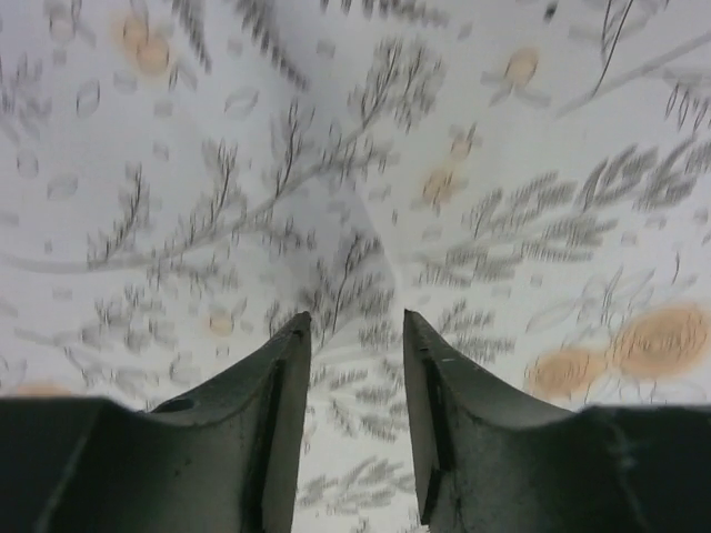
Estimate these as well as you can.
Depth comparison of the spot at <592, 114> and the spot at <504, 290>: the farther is the spot at <504, 290>.
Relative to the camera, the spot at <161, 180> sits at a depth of 0.140 metres.
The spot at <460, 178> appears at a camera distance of 0.142 metres.
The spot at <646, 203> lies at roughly 0.147 metres from the camera.
